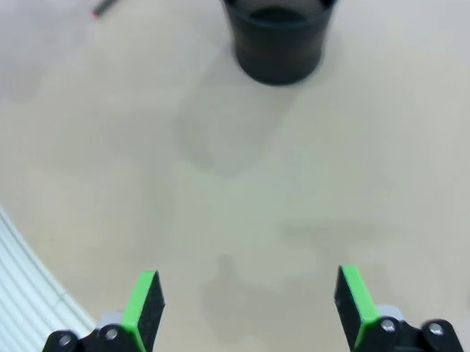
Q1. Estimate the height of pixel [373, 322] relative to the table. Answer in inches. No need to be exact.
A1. approximately 7 inches

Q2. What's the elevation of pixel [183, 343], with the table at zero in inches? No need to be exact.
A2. approximately 0 inches

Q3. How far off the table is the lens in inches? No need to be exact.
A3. approximately 11 inches

